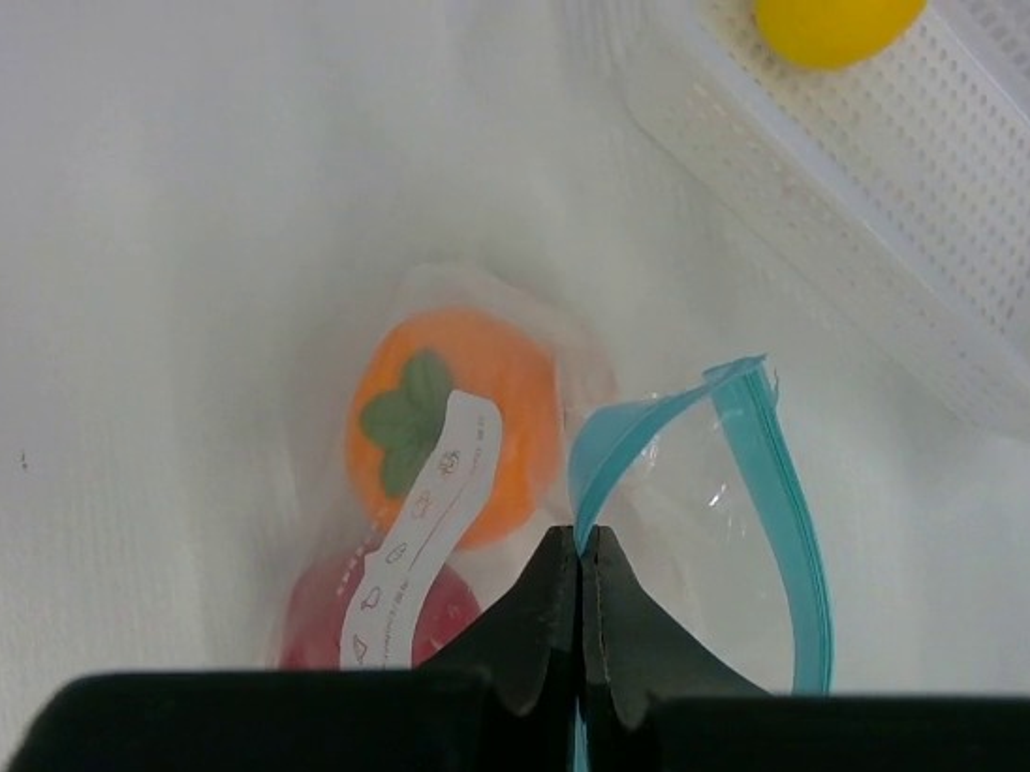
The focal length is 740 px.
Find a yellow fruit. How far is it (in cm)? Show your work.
Position in the image: (811, 32)
Opposite edges: (764, 34), (901, 34)
Span in pixels = 901 - 764 = 137 px
Actual span ~ 6.2 cm
Distance = focal length * actual span / span in pixels = 740 * 6.2 / 137 = 33.5 cm
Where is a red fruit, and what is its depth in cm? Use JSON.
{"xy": [316, 609], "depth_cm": 29.2}
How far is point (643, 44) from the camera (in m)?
0.281
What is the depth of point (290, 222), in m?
0.295
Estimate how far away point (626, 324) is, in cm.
34.8
